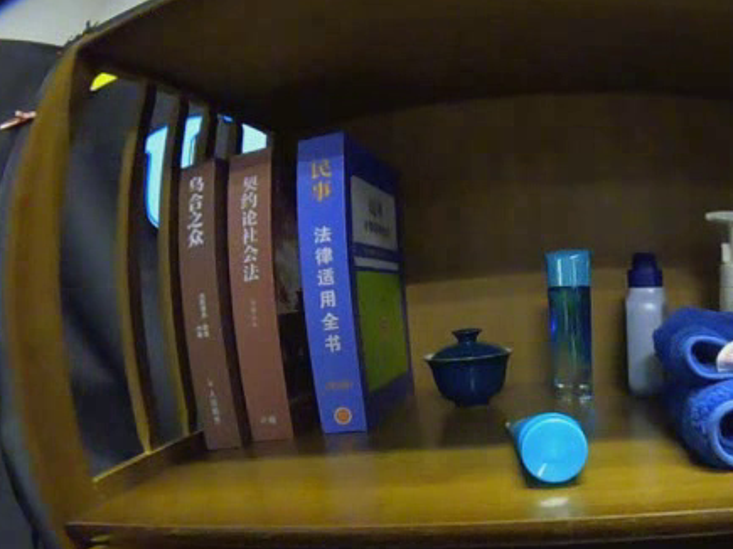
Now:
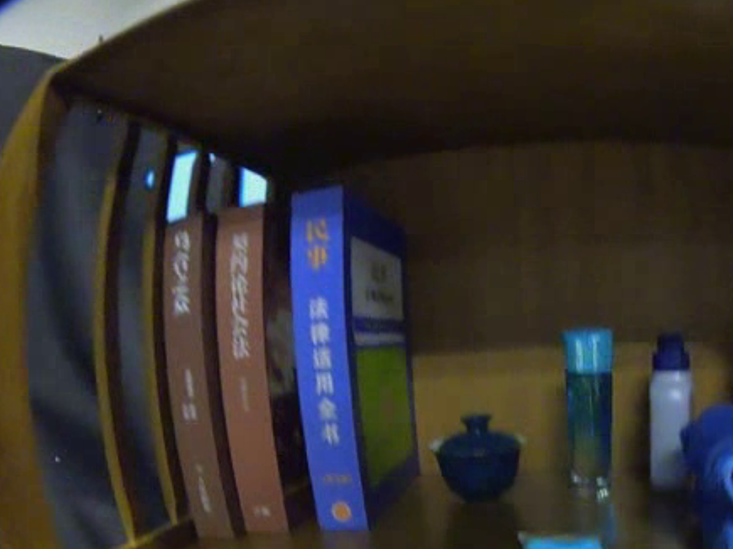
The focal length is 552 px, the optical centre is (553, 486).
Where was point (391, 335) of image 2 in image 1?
[387, 263]
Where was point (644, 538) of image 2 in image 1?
[622, 427]
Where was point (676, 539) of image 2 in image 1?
[653, 429]
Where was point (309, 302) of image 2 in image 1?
[314, 230]
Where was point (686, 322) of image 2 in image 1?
[659, 245]
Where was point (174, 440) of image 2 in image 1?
[187, 360]
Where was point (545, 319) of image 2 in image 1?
[529, 247]
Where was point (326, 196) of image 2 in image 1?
[328, 140]
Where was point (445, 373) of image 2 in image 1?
[437, 297]
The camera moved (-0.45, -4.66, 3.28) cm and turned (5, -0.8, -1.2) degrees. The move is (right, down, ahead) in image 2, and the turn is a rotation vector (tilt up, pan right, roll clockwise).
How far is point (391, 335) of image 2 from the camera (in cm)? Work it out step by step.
In image 1: (387, 263)
Lens distortion: too large to triangulate
Estimated depth ≈ 41.4 cm
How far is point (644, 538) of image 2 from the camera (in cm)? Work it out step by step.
In image 1: (622, 427)
Lens distortion: too large to triangulate
Estimated depth ≈ 31.8 cm
